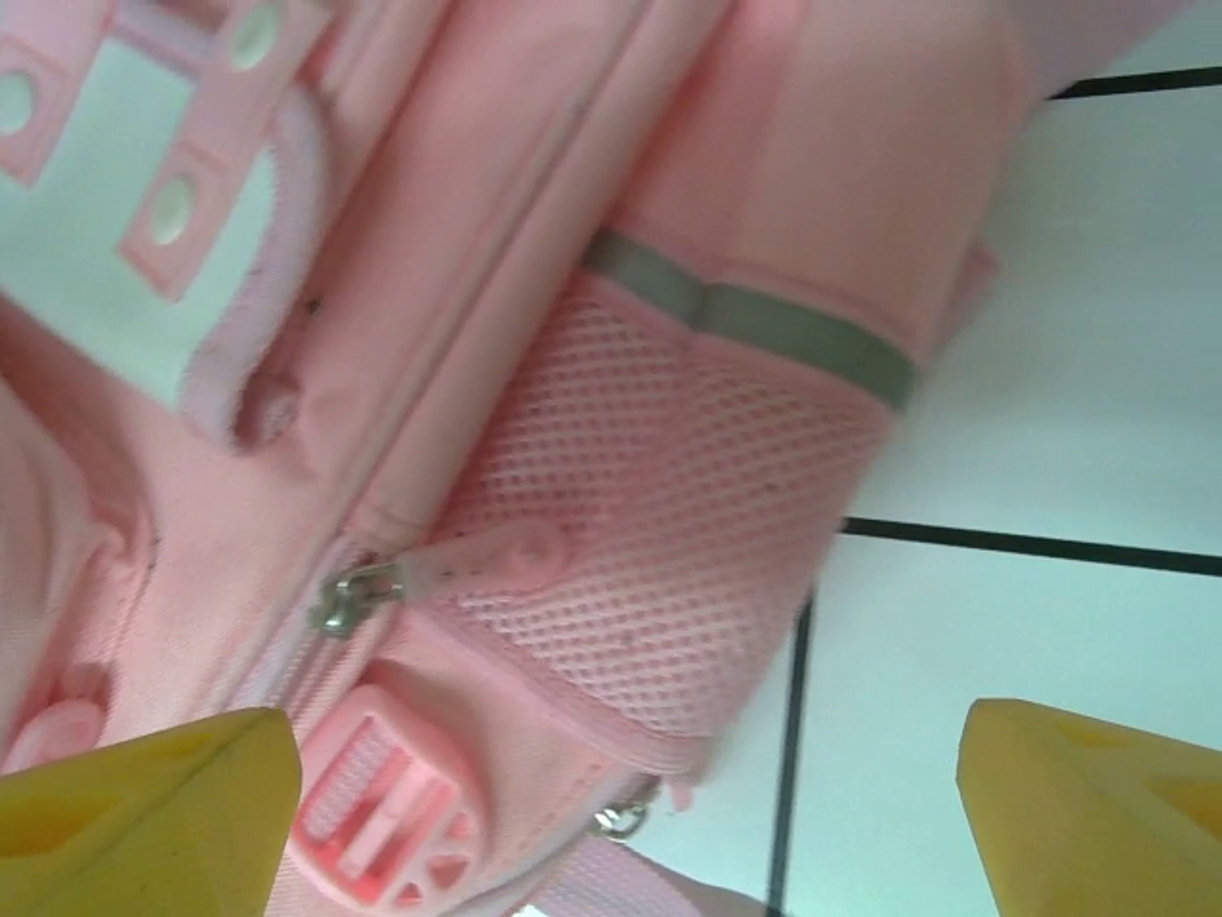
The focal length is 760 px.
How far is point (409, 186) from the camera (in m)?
0.129
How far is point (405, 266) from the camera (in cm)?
12.9
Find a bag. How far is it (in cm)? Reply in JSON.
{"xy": [464, 352], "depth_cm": 13.0}
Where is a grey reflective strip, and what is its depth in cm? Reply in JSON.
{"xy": [787, 329], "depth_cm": 12.3}
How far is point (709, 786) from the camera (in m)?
0.179
